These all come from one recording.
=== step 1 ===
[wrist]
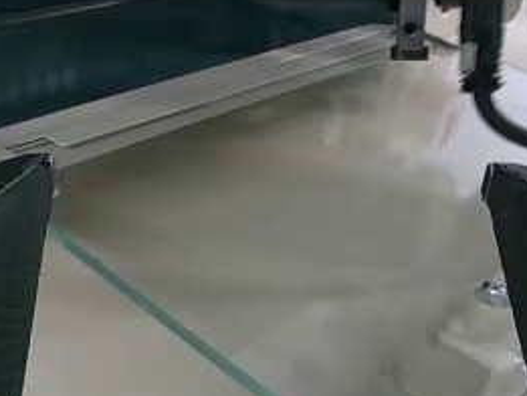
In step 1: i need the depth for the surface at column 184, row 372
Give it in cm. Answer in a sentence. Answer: Looking through the camera, the surface at column 184, row 372 is about 21.9 cm away.
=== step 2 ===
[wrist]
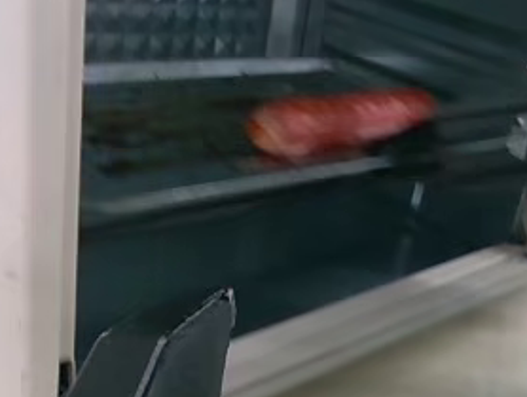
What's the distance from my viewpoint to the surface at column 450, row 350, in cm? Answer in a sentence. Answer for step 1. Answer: The depth at the surface at column 450, row 350 is 24.2 cm.
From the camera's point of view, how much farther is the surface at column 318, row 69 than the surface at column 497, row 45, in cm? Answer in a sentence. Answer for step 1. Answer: How much farther the surface at column 318, row 69 is than the surface at column 497, row 45 from the camera: 4.5 cm.
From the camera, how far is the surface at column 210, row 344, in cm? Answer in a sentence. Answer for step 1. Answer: The depth of the surface at column 210, row 344 is 22.9 cm.
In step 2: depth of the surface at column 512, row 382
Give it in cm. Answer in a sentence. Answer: The surface at column 512, row 382 has a depth from the camera of 30.4 cm.
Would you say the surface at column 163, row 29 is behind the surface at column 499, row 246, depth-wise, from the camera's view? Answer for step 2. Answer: Yep.
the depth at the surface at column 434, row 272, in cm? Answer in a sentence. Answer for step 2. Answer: The surface at column 434, row 272 appears at a camera distance of 34.6 cm.
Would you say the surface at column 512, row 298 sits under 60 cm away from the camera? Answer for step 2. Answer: Yep.
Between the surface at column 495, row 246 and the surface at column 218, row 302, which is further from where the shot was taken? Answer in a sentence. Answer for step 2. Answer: Given the surface at column 218, row 302 and the surface at column 495, row 246, the farther one from the lens is the surface at column 495, row 246.
